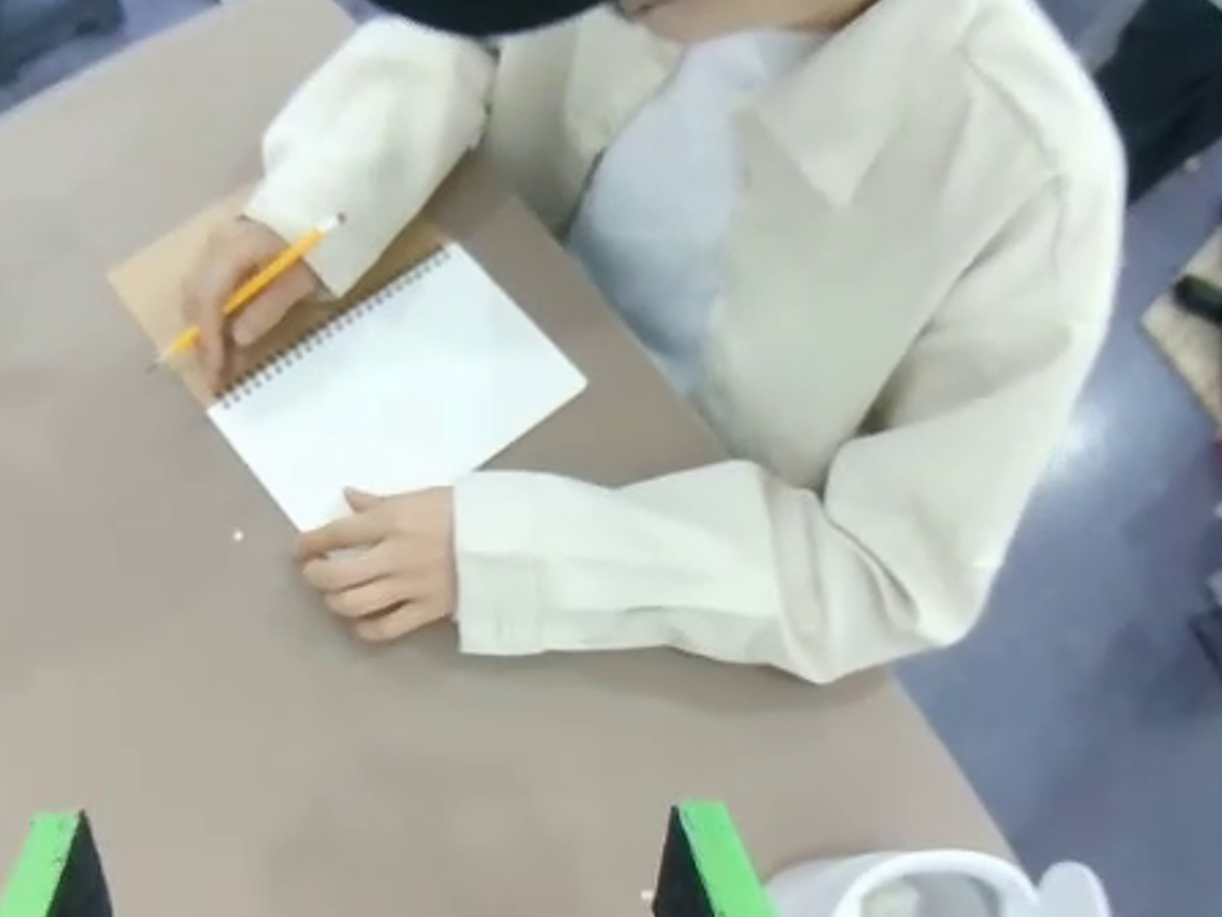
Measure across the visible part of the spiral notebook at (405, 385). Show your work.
Actual size ≈ 20.5 cm
Edges: (268, 487), (514, 306)
Size in pixels = √((514 − 268)² + (487 − 306)²) = 305 px
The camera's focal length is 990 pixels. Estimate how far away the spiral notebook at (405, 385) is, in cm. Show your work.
Distance = focal length × actual size / size in pixels = 990 × 20.5 / 305 = 66.5 cm
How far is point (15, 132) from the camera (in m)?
0.680
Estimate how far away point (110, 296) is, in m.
0.642
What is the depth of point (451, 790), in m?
0.566
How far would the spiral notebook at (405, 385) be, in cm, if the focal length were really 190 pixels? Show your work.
Distance = focal length × actual size / size in pixels = 190 × 20.5 / 305 = 12.8 cm
